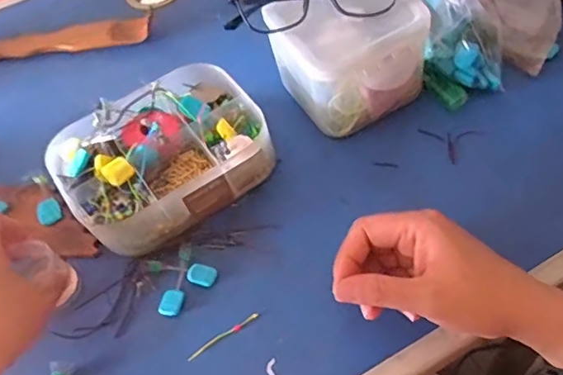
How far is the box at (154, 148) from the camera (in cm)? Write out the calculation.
Endpoints: (72, 215), (254, 100)
Real span ≈ 17.0 cm
Span in the image = √((254 - 72)² + (215 - 100)²) = 215 px
Focal length ≈ 510 px
Depth = focal length · real span / span in the image = 510 · 17.0 / 215 = 40.3 cm
